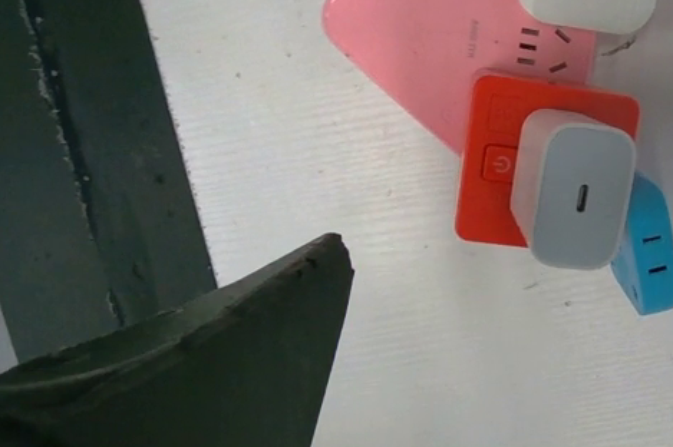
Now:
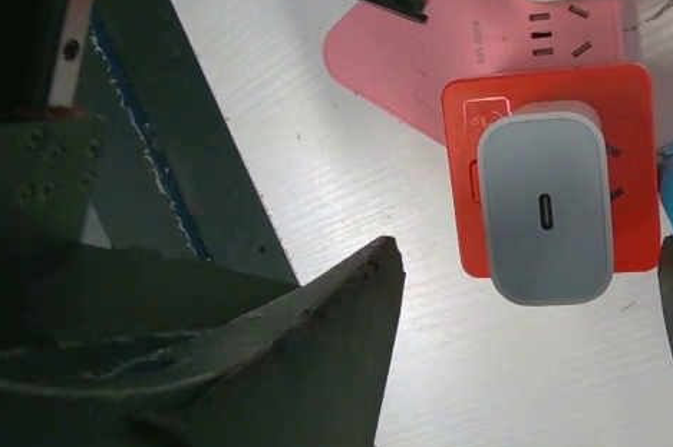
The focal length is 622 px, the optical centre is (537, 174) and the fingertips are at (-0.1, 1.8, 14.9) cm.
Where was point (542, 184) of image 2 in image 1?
[586, 177]
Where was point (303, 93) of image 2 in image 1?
[256, 34]
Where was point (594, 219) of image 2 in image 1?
[618, 209]
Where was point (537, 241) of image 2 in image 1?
[570, 220]
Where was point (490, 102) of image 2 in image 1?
[513, 99]
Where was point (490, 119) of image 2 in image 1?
[511, 113]
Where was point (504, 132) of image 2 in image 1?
[569, 133]
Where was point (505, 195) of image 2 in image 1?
[556, 180]
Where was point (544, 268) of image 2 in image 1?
[570, 242]
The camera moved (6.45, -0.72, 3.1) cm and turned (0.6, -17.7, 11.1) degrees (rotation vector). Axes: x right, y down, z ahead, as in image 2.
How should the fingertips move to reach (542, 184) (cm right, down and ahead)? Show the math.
In image 1: (586, 177)
Lens distortion: small
Corrected for the turn = (586, 177) rotated by (-0.6, 17.7, -11.1) degrees = (790, 154)
Parallax in x = 790 - 542 = 248 px
Pixels from centre = 790 - 537 = 253 px
Depth = (focal length × move right - pixels from centre × move ahead) / parallax = (622 × 6.45 - 253 × 3.1) / 248 = (4011.9 - 784.3) / 248 = 3227.6 / 248 = 13.0 cm
Right of the camera = (x - centre x) × depth / focal length = (542 - 537) × 13.0 / 622 = 0.1 cm
Down from the camera = (y - centre y) × depth / focal length = (184 - 174) × 13.0 / 622 = 0.2 cm
From the fingertips = (right, down, depth) - fingertips = (0.1, 0.2, 13.0) - (-0.1, 1.8, 14.9) = (0.2, -1.6, -1.9) cm
Between the fingers? no
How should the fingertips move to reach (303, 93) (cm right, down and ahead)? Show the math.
In image 1: (256, 34)
Lens distortion: small
Corrected for the turn = (256, 34) rotated by (-0.6, 17.7, -11.1) degrees = (446, 87)
Parallax in x = 446 - 303 = 143 px
Pixels from centre = 446 - 537 = -91 px
Depth = (focal length × move right - pixels from centre × move ahead) / parallax = (622 × 6.45 - (-91) × 3.1) / 143 = (4011.9 - (-282.1)) / 143 = 4294 / 143 = 30.0 cm
Right of the camera = (x - centre x) × depth / focal length = (303 - 537) × 30.0 / 622 = -11.3 cm
Down from the camera = (y - centre y) × depth / focal length = (93 - 174) × 30.0 / 622 = -3.9 cm
From the fingertips = (right, down, depth) - fingertips = (-11.3, -3.9, 30.0) - (-0.1, 1.8, 14.9) = (-11.2, -5.7, 15.1) cm
Between the fingers? no
